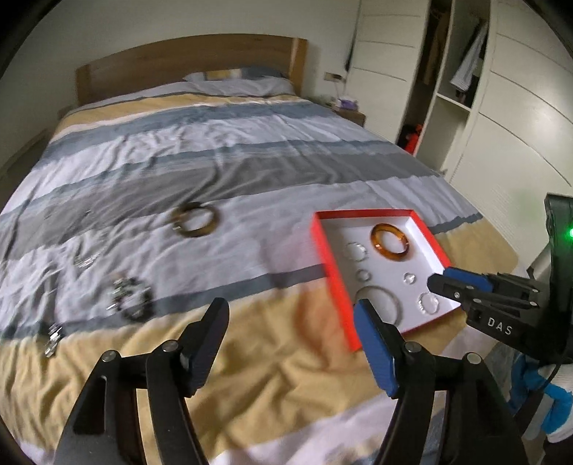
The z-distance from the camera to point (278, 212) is 0.388 m.
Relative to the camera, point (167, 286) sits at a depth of 0.255 m.
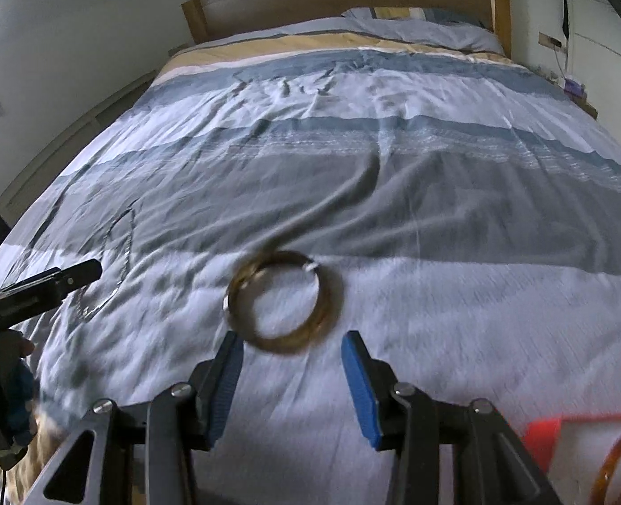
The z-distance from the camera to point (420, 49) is 0.768 m.
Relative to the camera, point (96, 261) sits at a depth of 0.178 m.
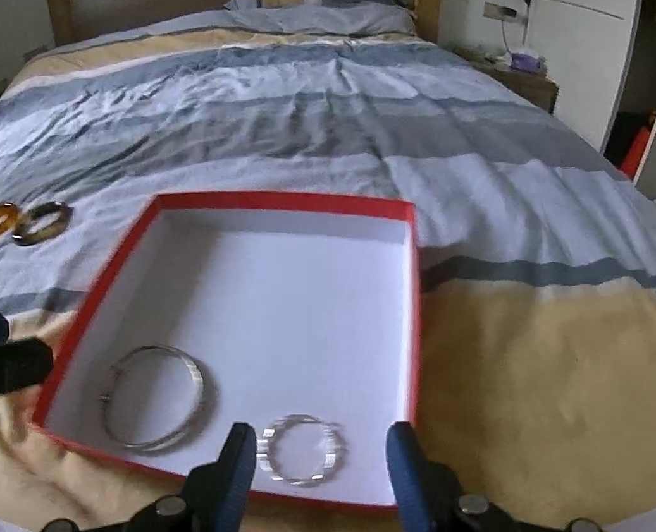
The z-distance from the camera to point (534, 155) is 0.438 m.
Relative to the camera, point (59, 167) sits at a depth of 0.466 m.
